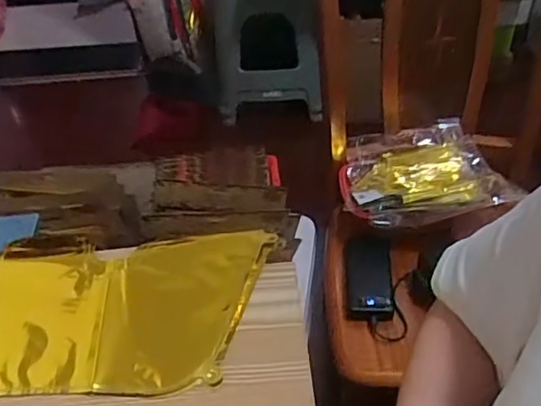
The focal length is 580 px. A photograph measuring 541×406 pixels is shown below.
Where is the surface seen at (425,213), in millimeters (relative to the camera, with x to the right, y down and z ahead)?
(262, 18, 973)

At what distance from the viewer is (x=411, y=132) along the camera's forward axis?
1.12 meters

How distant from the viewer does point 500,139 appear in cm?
116.9

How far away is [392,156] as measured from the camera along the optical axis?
3.678ft

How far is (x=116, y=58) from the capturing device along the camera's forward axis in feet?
8.81

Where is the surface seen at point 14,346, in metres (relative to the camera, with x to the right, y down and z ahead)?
(-0.228, 0.128, 0.517)

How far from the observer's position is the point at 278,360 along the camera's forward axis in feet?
1.62

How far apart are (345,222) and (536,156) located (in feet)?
1.61

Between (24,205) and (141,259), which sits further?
(24,205)

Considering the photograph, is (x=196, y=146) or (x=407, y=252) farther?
(x=196, y=146)

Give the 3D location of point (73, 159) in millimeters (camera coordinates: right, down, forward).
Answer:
(-925, -204, 2728)

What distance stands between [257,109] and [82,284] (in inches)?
67.26

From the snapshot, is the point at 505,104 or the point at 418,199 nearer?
the point at 418,199

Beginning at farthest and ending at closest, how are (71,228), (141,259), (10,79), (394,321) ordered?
(10,79) > (394,321) > (71,228) > (141,259)

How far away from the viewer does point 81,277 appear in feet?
1.88

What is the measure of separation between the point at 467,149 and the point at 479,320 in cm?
78.9

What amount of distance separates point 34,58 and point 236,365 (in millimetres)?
2495

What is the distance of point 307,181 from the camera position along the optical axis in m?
1.42

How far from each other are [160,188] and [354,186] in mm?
379

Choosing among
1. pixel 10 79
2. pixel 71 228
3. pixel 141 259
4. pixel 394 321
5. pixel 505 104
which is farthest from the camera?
pixel 10 79

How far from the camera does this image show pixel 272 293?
54.7cm

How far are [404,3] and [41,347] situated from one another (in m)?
0.89

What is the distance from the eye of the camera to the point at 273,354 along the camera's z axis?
49.9cm
